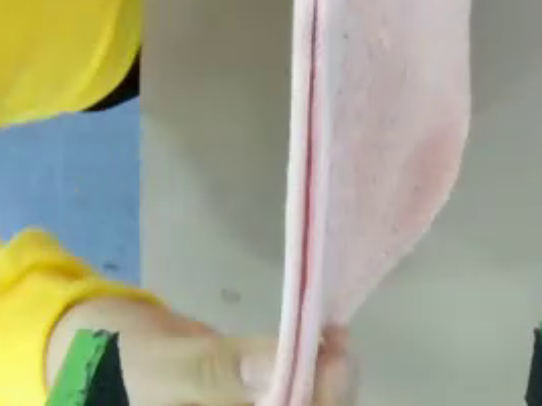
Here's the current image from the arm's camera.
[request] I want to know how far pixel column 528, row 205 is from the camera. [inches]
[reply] Roughly 22.4 in.
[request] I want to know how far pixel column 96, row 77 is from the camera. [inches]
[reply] Roughly 28.5 in.
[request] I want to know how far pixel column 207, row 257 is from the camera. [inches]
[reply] Roughly 27.7 in.
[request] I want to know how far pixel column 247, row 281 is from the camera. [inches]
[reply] Roughly 27.2 in.
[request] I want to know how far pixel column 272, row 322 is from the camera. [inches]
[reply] Roughly 27.2 in.
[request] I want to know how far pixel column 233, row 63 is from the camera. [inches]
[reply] Roughly 25.6 in.
